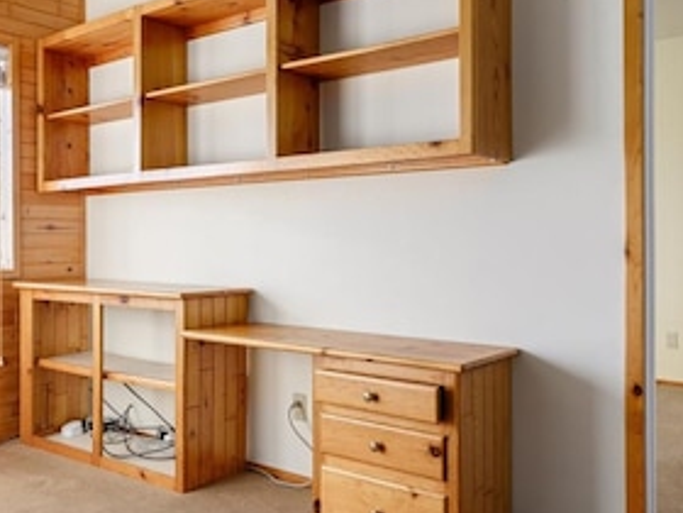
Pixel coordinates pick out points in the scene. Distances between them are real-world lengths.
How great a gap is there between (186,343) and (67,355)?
1158mm

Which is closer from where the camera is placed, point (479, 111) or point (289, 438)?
point (479, 111)

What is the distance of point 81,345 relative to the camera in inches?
159

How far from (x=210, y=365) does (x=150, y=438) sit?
77 centimetres

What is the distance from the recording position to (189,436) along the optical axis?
310 centimetres

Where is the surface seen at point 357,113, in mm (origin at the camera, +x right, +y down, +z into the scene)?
(57, -589, 2995)

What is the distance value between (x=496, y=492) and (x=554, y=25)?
1582mm

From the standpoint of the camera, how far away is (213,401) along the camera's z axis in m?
3.23

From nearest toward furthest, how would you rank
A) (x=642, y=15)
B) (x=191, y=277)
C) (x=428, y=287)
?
(x=642, y=15) < (x=428, y=287) < (x=191, y=277)

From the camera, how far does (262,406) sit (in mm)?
3382

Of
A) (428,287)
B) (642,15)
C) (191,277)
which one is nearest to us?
(642,15)

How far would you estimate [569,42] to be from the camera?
2.49m

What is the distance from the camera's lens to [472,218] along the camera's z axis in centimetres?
272

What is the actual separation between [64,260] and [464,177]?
8.14 feet

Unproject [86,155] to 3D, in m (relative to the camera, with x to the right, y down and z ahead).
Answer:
(-1.49, -0.59, 4.14)

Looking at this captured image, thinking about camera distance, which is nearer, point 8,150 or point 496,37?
point 496,37

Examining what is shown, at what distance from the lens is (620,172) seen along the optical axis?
2393 mm

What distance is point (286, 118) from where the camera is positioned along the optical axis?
2877mm

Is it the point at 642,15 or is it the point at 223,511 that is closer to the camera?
the point at 642,15

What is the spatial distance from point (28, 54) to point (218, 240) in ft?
5.14

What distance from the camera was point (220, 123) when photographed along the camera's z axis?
3502mm

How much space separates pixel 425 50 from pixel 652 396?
1385mm

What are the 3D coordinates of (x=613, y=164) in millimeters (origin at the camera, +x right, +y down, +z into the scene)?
(861, -296, 2409)
